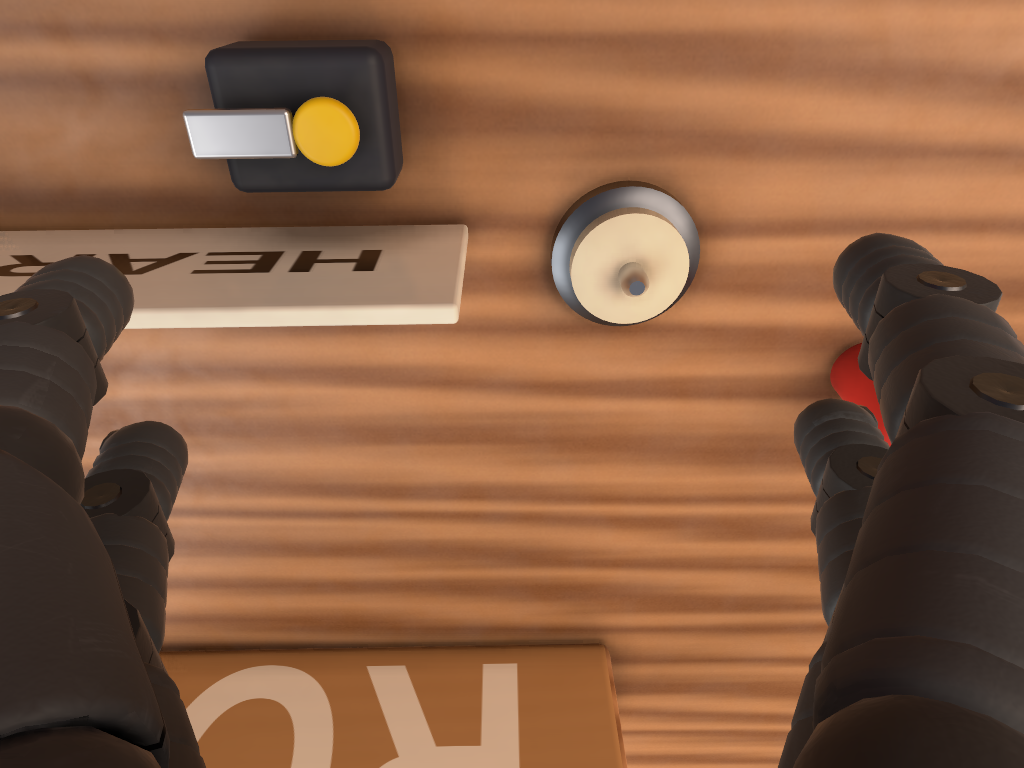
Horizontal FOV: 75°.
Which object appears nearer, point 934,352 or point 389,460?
point 934,352

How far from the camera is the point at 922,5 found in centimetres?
39.9

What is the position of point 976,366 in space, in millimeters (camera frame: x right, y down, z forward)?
(55, -2, 80)

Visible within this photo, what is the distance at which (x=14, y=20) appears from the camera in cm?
39.7

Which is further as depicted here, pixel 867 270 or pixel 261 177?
pixel 261 177

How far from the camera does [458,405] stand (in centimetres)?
55.0

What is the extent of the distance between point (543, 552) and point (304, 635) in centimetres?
27.7

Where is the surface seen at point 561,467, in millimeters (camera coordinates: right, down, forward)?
(44, 73, 587)

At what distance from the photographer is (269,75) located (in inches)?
14.46

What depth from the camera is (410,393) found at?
54.3cm

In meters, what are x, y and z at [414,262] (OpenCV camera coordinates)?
(-0.059, -0.073, 0.402)

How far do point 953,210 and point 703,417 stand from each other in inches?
9.07

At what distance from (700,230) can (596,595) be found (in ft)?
1.267

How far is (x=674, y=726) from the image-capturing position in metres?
0.806

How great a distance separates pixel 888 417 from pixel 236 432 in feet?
1.812

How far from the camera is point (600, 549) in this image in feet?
2.107

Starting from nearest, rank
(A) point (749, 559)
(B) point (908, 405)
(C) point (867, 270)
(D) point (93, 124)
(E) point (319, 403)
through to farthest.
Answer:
(B) point (908, 405), (C) point (867, 270), (D) point (93, 124), (E) point (319, 403), (A) point (749, 559)

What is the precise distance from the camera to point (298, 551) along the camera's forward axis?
63.8cm

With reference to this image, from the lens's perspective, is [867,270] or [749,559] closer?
[867,270]

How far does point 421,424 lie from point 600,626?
1.031 feet

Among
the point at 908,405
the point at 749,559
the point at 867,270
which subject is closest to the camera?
the point at 908,405

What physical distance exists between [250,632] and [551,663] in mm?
317

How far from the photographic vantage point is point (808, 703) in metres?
0.088
